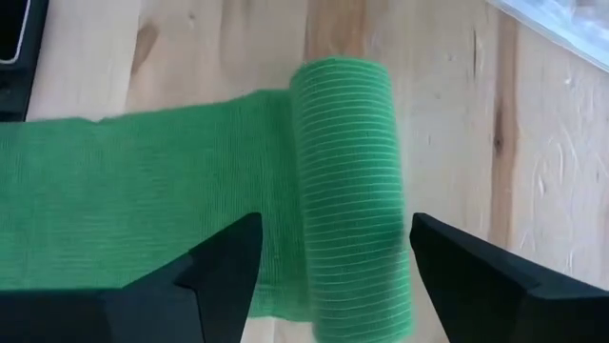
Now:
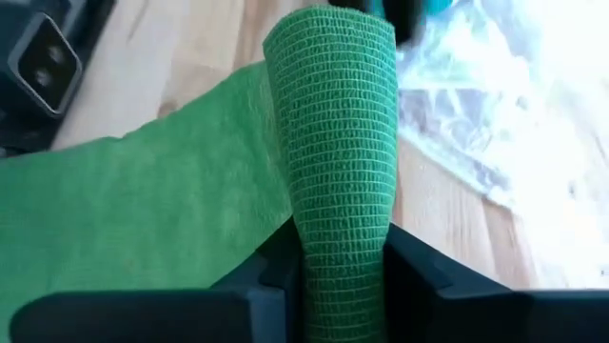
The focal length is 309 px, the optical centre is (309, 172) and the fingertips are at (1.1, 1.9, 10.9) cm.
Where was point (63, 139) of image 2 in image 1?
[37, 97]
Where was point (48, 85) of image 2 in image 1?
out of view
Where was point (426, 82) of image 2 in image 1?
out of view
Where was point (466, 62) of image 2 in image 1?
out of view
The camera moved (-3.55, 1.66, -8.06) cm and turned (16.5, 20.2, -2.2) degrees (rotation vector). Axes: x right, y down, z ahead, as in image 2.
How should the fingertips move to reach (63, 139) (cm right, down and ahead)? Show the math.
In image 1: (37, 97)
Lens distortion: small
With the camera's turn undone = (37, 97) rotated by (-16.5, -20.2, 2.2) degrees = (-231, 155)
Parallax in x = -231 - 63 = -294 px
Pixels from centre = -231 - 309 = -540 px
Depth = (focal length × move right - pixels from centre × move ahead) / parallax = (309 × (-3.55) - (-540) × (-8.06)) / (-294) = (-1096.95 - 4352.4) / (-294) = -5449.35 / (-294) = 18.5 cm
Right of the camera ≈ -15.0 cm
Down from the camera ≈ -2.0 cm
From the fingertips = (right, down, depth) - fingertips = (-15.0, -2.0, 18.5) - (1.1, 1.9, 10.9) = (-16.1, -3.9, 7.6) cm
Between the fingers? no
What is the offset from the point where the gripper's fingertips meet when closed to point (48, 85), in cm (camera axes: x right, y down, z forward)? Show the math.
In image 1: out of view, so can't triangulate
Depth by eye ≈ 17.1 cm
Right of the camera ≈ -14.7 cm
Down from the camera ≈ -4.9 cm
From the fingertips = (right, down, depth) - fingertips = (-14.7, -4.9, 17.1) - (1.1, 1.9, 10.9) = (-15.8, -6.8, 6.2) cm
Between the fingers? no
